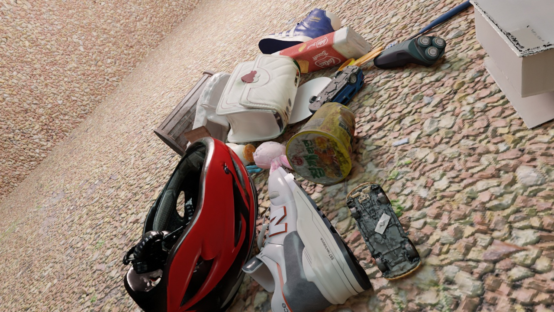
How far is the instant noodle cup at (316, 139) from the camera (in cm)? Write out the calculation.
Edge pixels: (327, 102), (327, 185)
Real span parallel to the image plane: about 12.8 cm
Span in the image = 185 - 102 = 83 px
Focal length: about 400 px
Distance = focal length * real span / span in the image = 400 * 12.8 / 83 = 61.7 cm
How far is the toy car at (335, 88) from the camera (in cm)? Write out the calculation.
Edge pixels: (312, 113), (360, 67)
Real span parallel to the image plane: about 12.2 cm
Span in the image = sqrt((360 - 312)^2 + (113 - 67)^2) = 66 px
Distance = focal length * real span / span in the image = 400 * 12.2 / 66 = 73.9 cm
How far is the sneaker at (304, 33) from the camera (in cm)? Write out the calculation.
Edge pixels: (258, 44), (337, 16)
Real span parallel to the image plane: about 21.0 cm
Span in the image = sqrt((337 - 258)^2 + (44 - 16)^2) = 84 px
Distance = focal length * real span / span in the image = 400 * 21.0 / 84 = 100.0 cm
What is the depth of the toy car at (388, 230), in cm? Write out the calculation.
Edge pixels: (358, 185), (406, 275)
Real span parallel to the image plane: about 11.7 cm
Span in the image = sqrt((406 - 358)^2 + (275 - 185)^2) = 102 px
Distance = focal length * real span / span in the image = 400 * 11.7 / 102 = 45.9 cm
